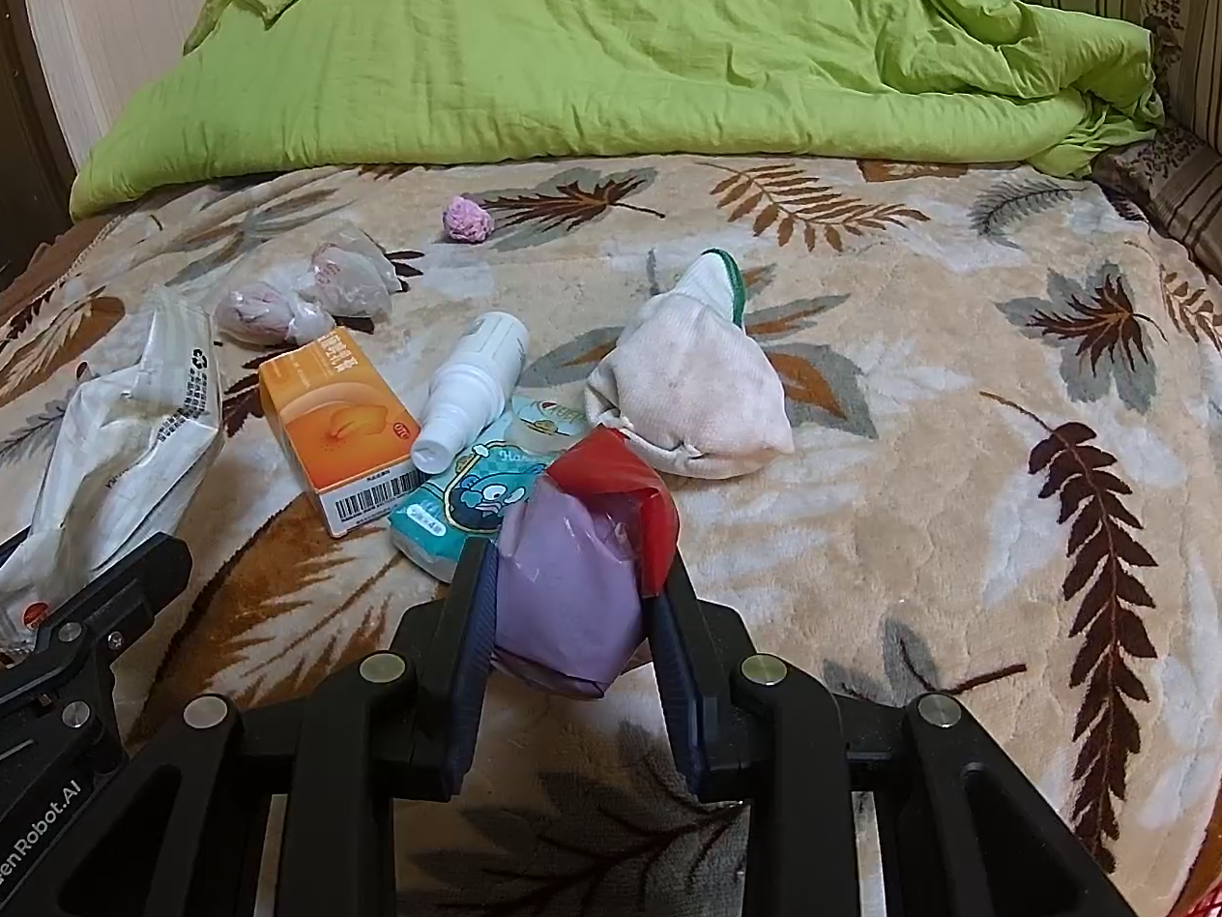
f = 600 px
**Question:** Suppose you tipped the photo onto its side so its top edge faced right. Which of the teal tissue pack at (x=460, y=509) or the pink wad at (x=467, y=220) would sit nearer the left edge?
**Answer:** The teal tissue pack.

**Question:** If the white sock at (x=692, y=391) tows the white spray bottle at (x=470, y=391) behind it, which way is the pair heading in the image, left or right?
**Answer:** Right.

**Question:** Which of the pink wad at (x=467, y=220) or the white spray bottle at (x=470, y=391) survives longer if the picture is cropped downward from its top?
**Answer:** The white spray bottle.

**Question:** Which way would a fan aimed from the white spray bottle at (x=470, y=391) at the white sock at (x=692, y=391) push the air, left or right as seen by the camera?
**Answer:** Right.

